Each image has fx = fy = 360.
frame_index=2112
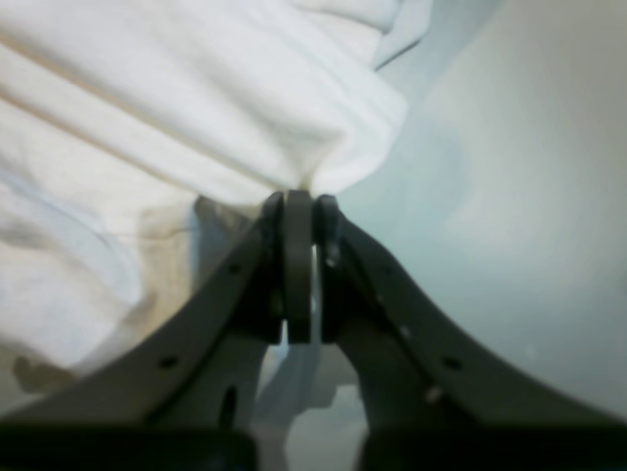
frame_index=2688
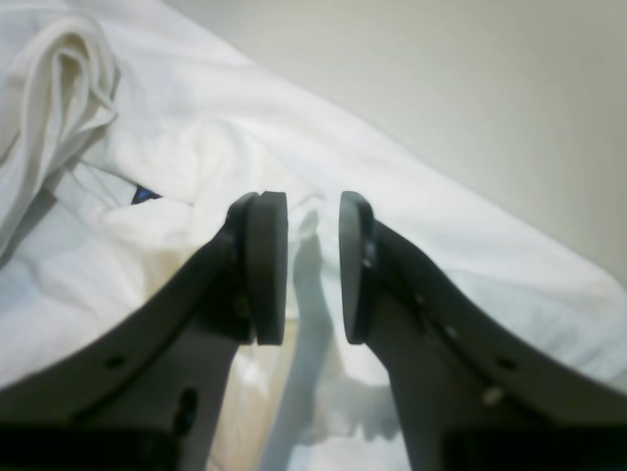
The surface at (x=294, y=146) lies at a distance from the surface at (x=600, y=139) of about 185 mm.
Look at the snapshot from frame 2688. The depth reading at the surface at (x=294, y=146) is 183 mm.
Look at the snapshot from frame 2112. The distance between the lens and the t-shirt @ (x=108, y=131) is 130 mm.
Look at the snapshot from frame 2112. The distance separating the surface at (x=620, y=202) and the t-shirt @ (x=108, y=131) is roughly 238 mm.
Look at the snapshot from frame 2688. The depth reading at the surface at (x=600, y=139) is 207 mm.
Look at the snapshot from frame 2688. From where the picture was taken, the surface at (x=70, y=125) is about 165 mm away.
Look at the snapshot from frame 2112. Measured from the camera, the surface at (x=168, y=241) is 141 mm away.
